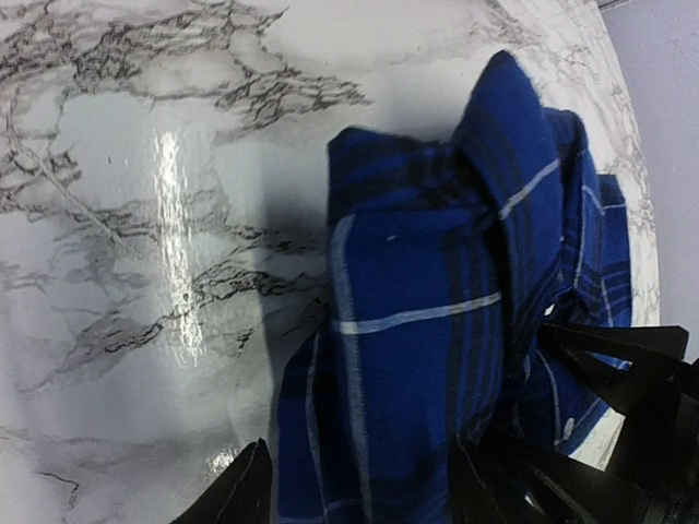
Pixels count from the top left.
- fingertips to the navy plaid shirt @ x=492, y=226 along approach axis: 4.2 cm
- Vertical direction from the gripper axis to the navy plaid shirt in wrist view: up
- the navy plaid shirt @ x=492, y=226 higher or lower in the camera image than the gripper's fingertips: higher
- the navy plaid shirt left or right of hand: right
